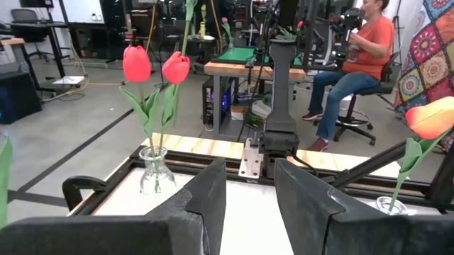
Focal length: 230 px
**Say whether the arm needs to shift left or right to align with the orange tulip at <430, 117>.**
right

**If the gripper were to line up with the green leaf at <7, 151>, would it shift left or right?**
left

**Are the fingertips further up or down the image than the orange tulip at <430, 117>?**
down

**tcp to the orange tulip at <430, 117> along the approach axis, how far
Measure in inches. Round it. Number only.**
4

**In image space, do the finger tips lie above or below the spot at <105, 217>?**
above

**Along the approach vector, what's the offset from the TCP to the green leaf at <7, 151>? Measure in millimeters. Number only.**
64

